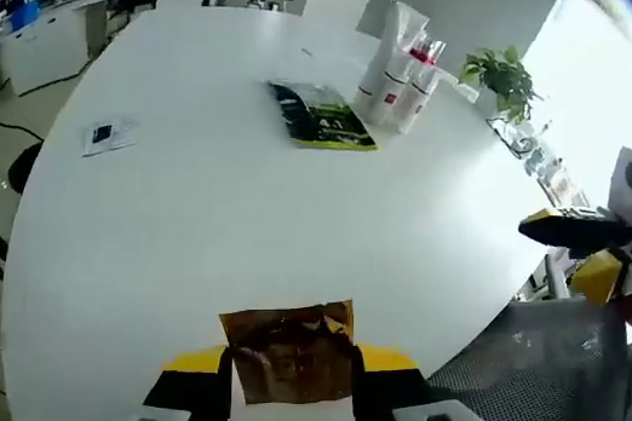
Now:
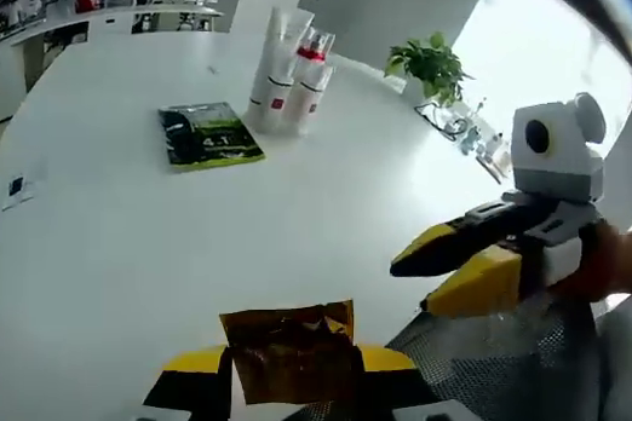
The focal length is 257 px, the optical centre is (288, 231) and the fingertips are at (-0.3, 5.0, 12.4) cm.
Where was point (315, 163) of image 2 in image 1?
[412, 161]
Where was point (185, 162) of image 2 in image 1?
[306, 139]
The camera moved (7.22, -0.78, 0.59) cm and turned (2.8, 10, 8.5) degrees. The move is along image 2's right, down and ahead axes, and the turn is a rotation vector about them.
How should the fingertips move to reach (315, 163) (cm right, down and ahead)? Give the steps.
In image 1: (412, 161)
Lens distortion: too large to triangulate
Depth by eye ≈ 34.2 cm
Right of the camera ≈ 3.7 cm
Down from the camera ≈ -9.2 cm
From the fingertips = (right, down, depth) - fingertips = (3.7, -9.2, 34.2) - (-0.3, 5.0, 12.4) = (4.0, -14.2, 21.8) cm
Between the fingers? no
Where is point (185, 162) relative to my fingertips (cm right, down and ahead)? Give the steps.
In image 1: (306, 139)
Lens distortion: too large to triangulate
Depth by eye ≈ 26.3 cm
Right of the camera ≈ -11.4 cm
Down from the camera ≈ -7.6 cm
From the fingertips = (right, down, depth) - fingertips = (-11.4, -7.6, 26.3) - (-0.3, 5.0, 12.4) = (-11.1, -12.6, 13.9) cm
Between the fingers? no
